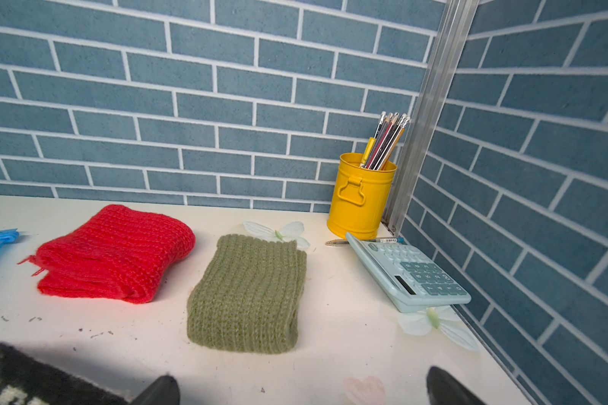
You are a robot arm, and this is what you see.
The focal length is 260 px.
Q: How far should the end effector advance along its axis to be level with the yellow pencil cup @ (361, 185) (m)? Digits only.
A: 0.325
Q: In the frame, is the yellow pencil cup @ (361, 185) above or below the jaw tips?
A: above
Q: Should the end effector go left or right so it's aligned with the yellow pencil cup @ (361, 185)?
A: right
